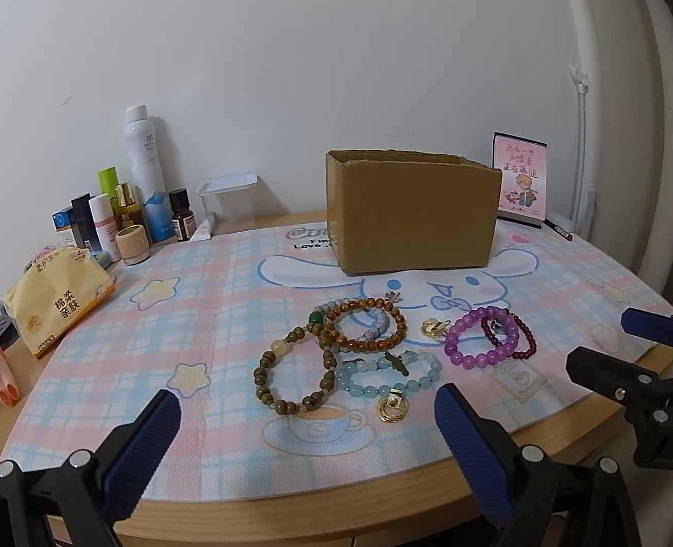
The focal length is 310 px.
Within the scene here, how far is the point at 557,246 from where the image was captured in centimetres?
41.6

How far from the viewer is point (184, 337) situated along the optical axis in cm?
24.2

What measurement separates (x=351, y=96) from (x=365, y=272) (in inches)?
13.83

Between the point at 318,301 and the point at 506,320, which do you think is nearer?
the point at 506,320

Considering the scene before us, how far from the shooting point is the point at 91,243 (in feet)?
1.294

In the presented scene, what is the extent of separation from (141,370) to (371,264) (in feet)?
0.777

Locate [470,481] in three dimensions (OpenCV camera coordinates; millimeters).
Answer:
(42, 61, 73)

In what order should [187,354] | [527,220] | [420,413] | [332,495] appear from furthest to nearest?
1. [527,220]
2. [187,354]
3. [420,413]
4. [332,495]

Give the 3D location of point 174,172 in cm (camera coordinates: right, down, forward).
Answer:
(-27.8, -18.5, 47.8)

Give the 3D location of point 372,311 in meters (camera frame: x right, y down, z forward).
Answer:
(0.032, 0.033, 0.270)

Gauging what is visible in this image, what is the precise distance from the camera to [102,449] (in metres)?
0.057

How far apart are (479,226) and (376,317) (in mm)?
160

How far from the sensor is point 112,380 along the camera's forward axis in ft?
0.633

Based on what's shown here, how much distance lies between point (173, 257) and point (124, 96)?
325mm

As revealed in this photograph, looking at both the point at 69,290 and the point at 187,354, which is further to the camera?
the point at 69,290

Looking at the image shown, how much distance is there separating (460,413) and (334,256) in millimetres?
292

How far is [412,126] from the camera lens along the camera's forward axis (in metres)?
0.530

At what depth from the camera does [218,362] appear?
217mm

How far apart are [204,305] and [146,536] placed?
21.9 centimetres

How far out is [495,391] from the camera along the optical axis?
0.607 feet

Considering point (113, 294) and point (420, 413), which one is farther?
point (113, 294)

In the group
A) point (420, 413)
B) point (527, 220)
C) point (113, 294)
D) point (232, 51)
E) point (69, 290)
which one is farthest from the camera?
point (527, 220)

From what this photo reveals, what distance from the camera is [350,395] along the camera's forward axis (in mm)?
191
